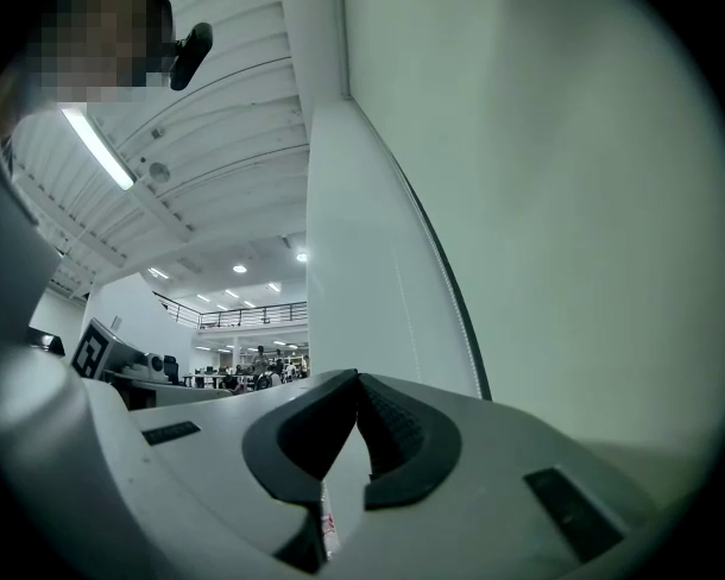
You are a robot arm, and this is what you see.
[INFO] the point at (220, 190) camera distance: 1228 millimeters
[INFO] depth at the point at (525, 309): 131 millimeters
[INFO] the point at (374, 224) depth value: 333 millimeters
